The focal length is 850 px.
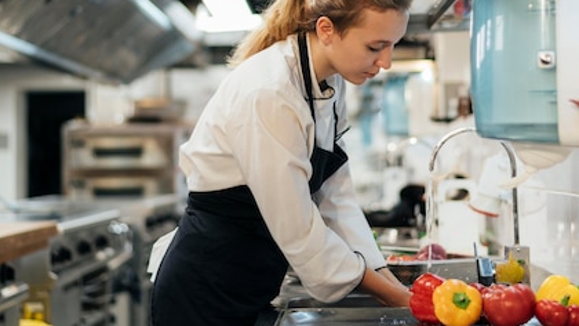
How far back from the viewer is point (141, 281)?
19.3 feet

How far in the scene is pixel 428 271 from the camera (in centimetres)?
226

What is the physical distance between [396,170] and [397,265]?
3.03 metres

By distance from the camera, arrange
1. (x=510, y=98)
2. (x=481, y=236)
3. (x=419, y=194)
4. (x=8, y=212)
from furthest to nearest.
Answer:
(x=8, y=212) > (x=419, y=194) > (x=481, y=236) > (x=510, y=98)

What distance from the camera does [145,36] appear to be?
6030mm

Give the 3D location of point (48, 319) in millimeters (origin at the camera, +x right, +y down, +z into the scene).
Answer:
(-1082, 703, 3814)

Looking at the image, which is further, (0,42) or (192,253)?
(0,42)

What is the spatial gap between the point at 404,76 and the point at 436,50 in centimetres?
193

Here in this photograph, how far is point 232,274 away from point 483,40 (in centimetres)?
77

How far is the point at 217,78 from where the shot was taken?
10.2m

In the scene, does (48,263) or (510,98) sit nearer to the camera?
(510,98)

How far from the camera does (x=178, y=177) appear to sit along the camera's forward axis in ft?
25.4

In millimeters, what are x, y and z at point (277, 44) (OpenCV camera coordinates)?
(-28, -277, 1982)

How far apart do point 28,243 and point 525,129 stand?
2.06 m

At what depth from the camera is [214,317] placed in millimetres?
1947

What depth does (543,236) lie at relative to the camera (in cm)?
246

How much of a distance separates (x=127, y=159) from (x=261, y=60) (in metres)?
5.92

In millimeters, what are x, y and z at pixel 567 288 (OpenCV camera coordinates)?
(560, 251, 1725)

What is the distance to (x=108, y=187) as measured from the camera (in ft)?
25.0

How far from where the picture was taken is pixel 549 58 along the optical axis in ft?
5.47

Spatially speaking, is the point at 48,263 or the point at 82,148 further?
the point at 82,148

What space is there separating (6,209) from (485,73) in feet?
14.8

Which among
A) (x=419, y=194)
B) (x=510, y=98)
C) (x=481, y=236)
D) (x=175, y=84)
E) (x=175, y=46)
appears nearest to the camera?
(x=510, y=98)
